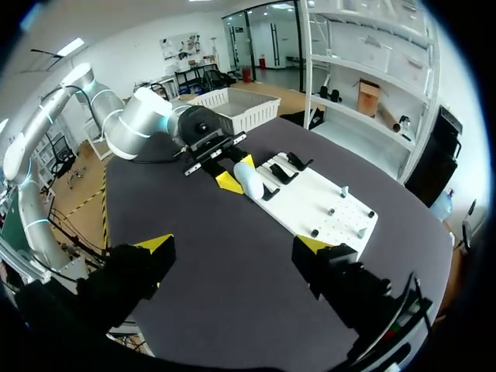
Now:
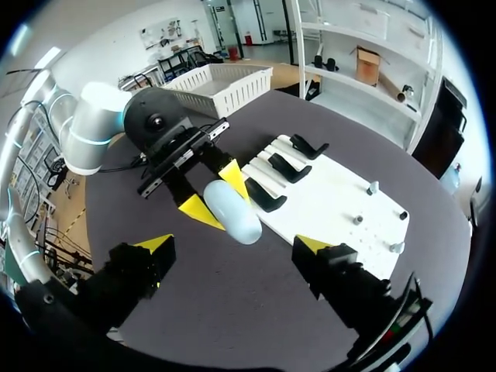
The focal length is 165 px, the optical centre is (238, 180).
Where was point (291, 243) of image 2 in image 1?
[280, 223]
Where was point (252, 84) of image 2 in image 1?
[262, 112]
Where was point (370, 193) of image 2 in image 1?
[343, 196]
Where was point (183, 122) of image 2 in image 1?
[217, 131]
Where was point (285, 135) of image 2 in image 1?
[283, 152]
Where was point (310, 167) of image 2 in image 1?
[297, 173]
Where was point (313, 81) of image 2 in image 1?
[318, 110]
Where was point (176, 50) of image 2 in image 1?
[192, 65]
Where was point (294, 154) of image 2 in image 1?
[289, 166]
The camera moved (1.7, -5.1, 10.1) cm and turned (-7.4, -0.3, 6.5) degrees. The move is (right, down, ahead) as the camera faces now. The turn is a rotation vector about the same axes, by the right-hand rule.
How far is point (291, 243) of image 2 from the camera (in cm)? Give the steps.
Same point in image 1: (280, 223)
Lens distortion: too large to triangulate
Depth: about 19.4 cm
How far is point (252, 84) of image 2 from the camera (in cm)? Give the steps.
Same point in image 1: (262, 112)
Lens distortion: too large to triangulate
Depth: about 39.4 cm
